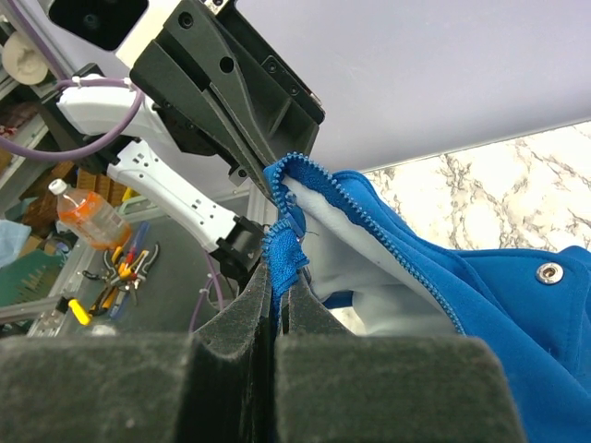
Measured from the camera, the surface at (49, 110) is 43.1cm away.
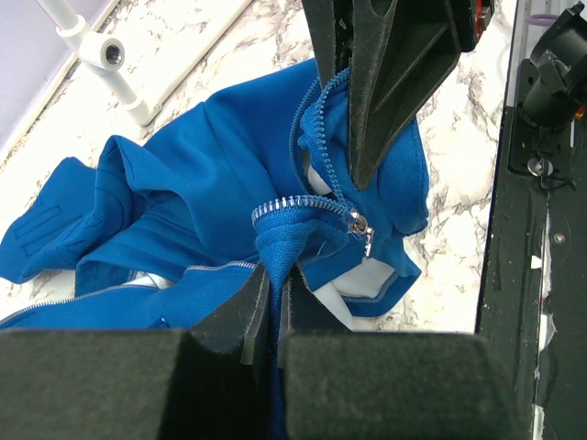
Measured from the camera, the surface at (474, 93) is 52.7cm away.
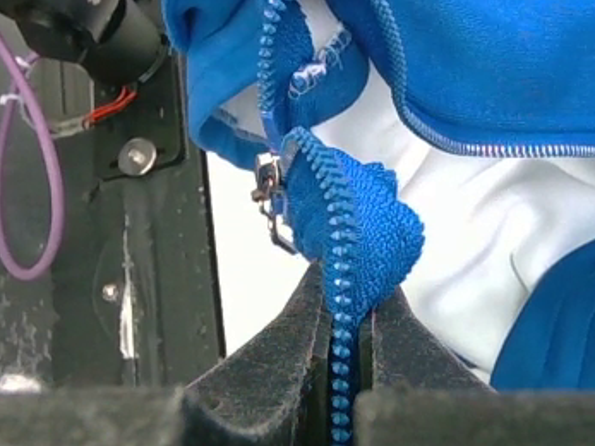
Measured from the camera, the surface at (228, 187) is 49.4cm away.
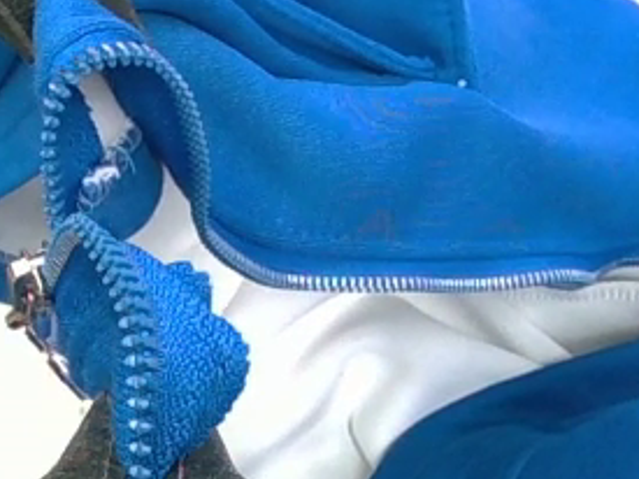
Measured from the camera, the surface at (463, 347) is 39.6cm away.
